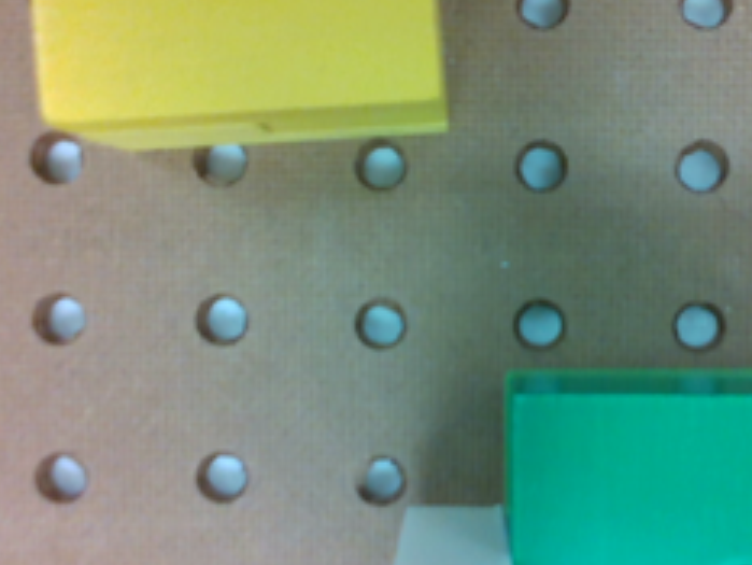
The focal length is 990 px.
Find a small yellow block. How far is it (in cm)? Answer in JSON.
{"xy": [201, 17], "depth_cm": 12.4}
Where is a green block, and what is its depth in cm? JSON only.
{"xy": [708, 518], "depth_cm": 12.4}
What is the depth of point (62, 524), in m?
0.159
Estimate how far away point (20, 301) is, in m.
0.157
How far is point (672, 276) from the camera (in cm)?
15.7
